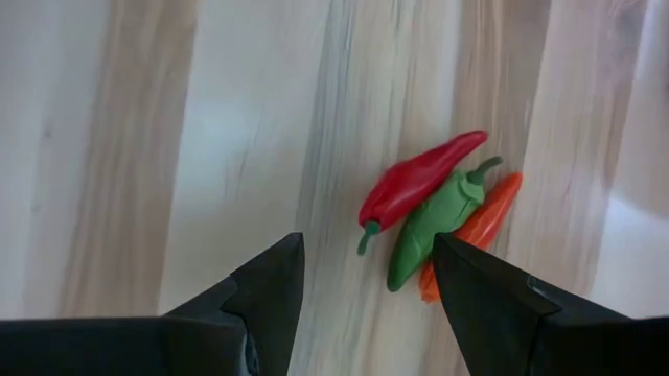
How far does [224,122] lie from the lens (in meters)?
0.119

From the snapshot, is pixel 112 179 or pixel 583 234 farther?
pixel 583 234

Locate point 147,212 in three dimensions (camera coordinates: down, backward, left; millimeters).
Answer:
(7, -117, 66)

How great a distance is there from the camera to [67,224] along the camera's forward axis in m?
0.113

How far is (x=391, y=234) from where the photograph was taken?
0.130m

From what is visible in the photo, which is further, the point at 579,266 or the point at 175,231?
the point at 579,266

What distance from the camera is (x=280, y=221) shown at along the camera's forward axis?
124 mm

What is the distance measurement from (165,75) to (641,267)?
20.9cm

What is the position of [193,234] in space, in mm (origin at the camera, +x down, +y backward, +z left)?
(15, -120, 51)

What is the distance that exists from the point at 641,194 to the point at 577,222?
0.033 meters

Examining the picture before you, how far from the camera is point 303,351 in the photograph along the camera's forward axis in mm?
128

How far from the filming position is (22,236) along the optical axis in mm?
112

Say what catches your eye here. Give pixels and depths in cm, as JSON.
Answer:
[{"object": "chillies", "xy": [439, 209], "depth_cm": 12.2}]

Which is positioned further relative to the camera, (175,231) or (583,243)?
(583,243)

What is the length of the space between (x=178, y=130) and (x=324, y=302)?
0.268 ft

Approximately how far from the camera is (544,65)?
5.35 inches

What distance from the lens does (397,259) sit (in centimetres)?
12.4

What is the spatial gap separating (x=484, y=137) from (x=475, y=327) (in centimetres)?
7.8
